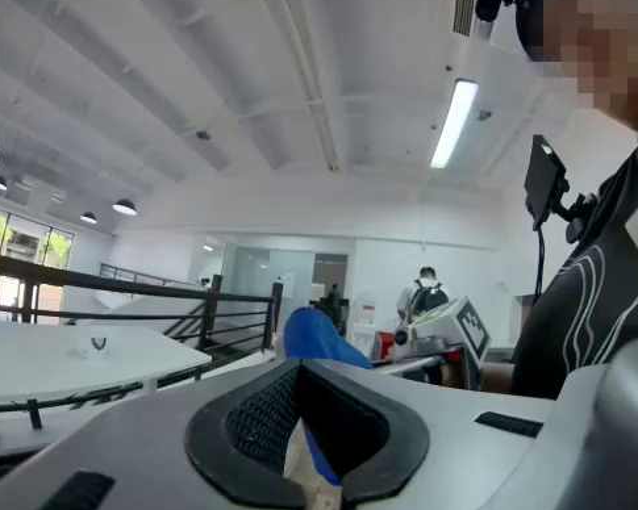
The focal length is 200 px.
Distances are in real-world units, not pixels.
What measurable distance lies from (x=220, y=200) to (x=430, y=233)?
4283 millimetres

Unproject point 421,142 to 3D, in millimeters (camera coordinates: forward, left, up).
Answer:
(2757, -1624, 1746)

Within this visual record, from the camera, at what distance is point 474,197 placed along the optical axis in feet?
10.20

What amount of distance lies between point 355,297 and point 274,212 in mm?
2197

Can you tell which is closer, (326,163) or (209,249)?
(326,163)

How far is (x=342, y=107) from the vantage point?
7.442 ft

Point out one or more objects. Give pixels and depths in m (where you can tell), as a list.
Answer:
- mug (98, 345)
- blue cloth (317, 333): 0.157 m

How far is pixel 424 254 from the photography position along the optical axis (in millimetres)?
3090

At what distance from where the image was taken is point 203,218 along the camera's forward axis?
4.09 metres

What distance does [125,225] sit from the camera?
4786mm

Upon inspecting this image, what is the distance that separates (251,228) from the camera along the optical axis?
12.325ft

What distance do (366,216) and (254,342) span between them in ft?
9.85

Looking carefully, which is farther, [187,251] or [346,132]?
[187,251]

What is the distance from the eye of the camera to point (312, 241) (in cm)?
522.4

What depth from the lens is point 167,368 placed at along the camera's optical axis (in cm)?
59.8

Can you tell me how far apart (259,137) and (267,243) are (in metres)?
3.11

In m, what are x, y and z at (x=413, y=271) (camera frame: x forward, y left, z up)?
(3.064, -1.515, -0.254)

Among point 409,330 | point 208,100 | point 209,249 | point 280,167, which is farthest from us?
point 209,249
